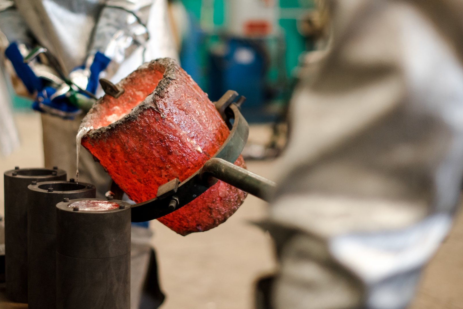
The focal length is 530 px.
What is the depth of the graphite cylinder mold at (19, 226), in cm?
98.7
